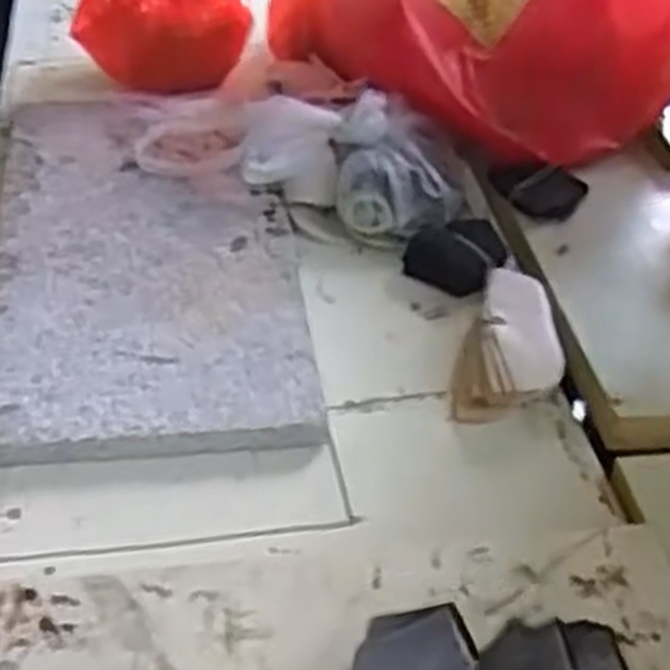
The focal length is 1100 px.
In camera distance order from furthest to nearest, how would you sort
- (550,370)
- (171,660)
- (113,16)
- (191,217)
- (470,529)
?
(113,16), (191,217), (550,370), (470,529), (171,660)

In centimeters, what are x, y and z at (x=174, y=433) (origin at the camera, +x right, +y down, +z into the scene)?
(-12.9, 7.9, 89.3)

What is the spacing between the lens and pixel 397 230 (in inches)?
44.18

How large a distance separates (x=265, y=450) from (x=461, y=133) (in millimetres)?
466

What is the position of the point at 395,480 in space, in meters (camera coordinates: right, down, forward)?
(0.049, 0.116, 0.890)

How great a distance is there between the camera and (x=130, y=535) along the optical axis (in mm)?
838

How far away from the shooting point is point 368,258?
111.6 centimetres

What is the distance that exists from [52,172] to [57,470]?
43.1 centimetres

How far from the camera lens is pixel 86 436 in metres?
0.89

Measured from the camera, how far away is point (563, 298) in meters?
1.01

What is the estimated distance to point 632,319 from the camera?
3.316 ft

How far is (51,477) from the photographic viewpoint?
882 millimetres

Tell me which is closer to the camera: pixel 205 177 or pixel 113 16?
pixel 205 177

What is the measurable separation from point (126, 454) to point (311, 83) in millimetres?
567

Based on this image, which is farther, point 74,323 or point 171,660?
point 74,323

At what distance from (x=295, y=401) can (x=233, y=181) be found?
33.7 cm

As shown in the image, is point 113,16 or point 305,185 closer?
point 305,185

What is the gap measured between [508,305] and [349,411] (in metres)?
0.18

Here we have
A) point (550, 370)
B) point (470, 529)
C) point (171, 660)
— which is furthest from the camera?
point (550, 370)

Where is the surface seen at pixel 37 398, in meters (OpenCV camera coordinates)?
(-0.246, 0.052, 0.921)

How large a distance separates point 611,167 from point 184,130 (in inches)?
18.99

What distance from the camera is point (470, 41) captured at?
3.891 ft

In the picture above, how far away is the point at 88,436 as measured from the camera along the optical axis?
0.89 meters
